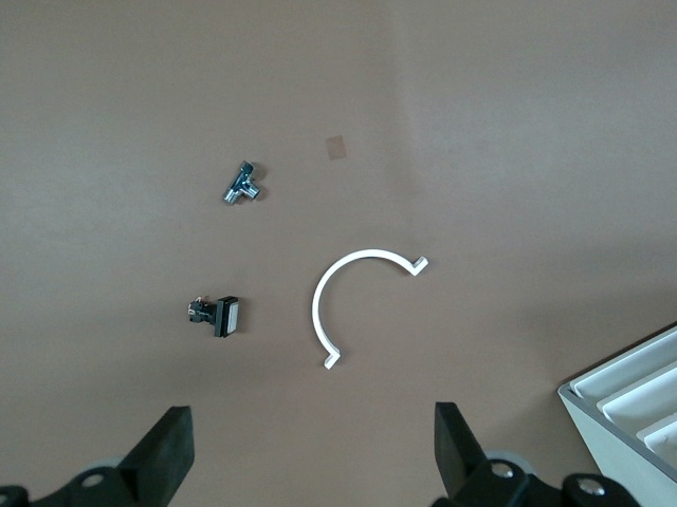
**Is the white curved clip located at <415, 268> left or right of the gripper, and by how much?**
Right 10.7 centimetres.

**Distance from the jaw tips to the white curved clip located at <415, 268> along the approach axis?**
About 38.6 centimetres.

